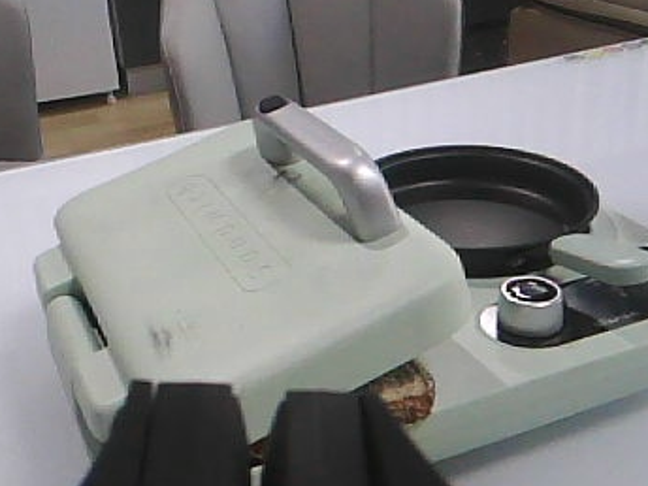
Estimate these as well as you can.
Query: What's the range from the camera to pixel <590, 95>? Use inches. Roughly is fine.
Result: 40 inches.
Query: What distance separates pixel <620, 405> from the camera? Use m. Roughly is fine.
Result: 0.54 metres.
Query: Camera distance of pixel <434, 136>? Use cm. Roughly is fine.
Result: 92 centimetres.
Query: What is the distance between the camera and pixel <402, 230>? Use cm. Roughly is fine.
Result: 46 centimetres.
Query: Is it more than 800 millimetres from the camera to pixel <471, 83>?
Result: Yes.
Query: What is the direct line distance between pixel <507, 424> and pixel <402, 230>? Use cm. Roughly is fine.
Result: 11 centimetres.
